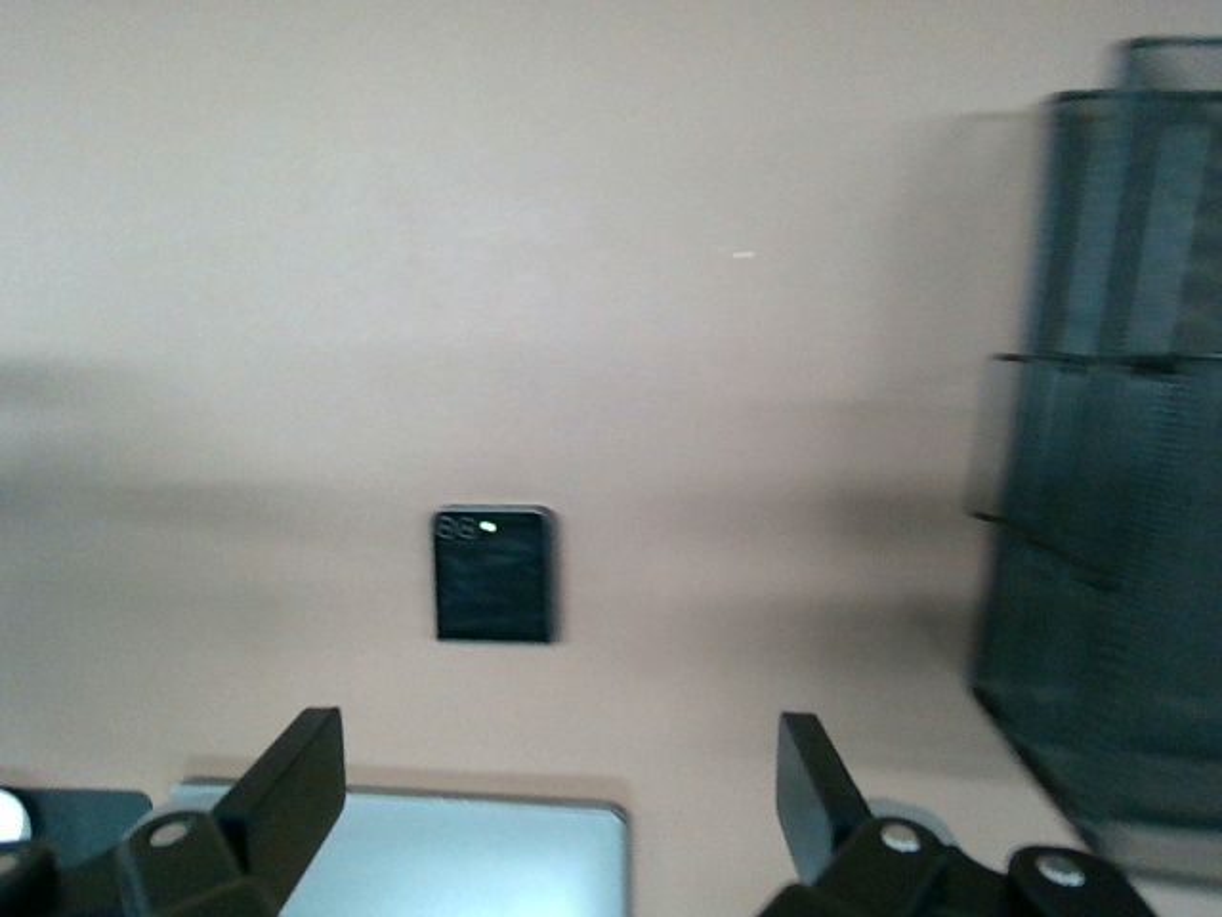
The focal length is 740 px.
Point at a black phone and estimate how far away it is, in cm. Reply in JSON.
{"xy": [493, 553], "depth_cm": 44.6}
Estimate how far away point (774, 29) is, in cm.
38.8
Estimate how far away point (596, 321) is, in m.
0.421
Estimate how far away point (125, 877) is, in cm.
9.7
